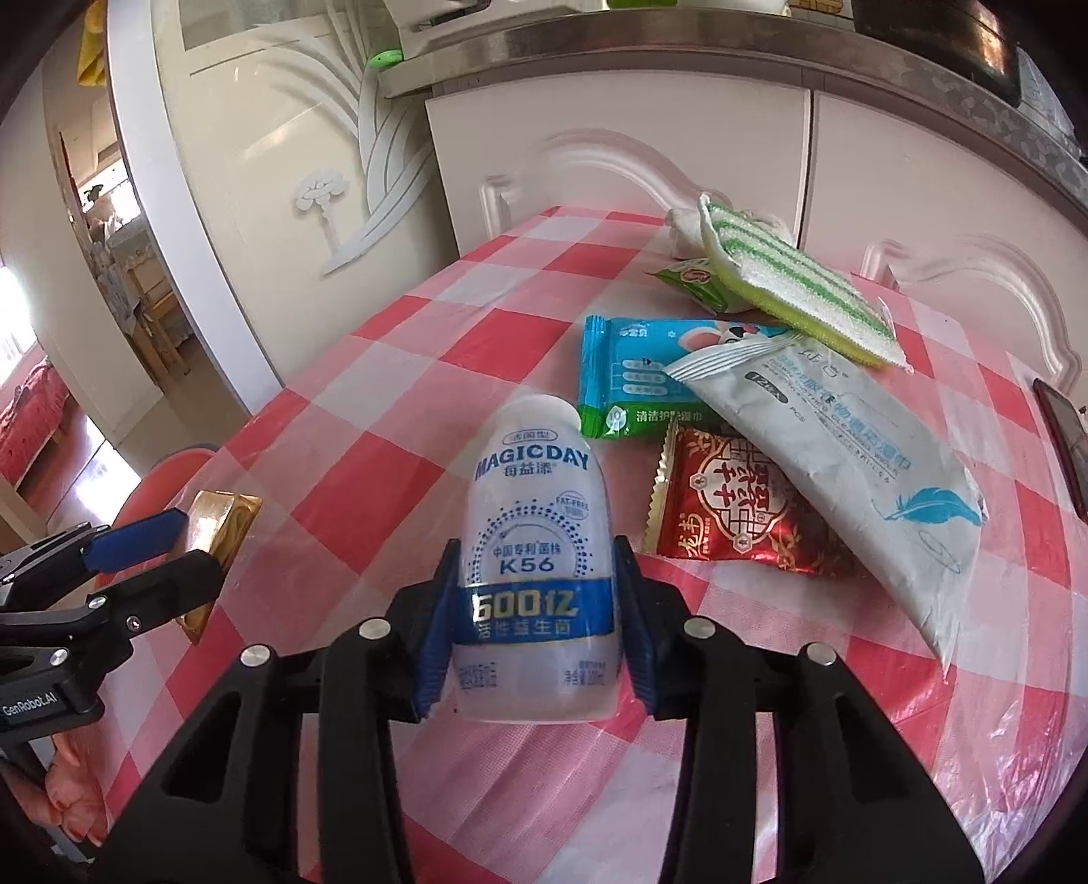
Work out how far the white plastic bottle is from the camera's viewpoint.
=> 0.087 m.
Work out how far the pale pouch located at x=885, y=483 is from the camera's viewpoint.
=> 0.102 m.
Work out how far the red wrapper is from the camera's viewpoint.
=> 0.124 m.
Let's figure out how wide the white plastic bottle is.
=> 0.038 m.
